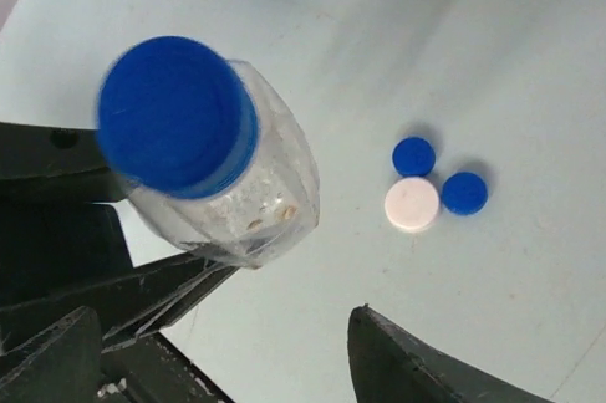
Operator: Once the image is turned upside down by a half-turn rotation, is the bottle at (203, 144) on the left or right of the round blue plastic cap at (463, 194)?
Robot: right
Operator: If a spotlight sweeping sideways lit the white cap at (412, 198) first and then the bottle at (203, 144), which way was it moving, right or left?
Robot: left
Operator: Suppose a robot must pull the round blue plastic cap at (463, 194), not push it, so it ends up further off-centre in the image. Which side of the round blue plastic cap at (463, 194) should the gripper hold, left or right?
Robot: right
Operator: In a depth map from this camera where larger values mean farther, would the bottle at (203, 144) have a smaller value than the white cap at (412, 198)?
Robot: yes
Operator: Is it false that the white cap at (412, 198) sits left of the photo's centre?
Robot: yes
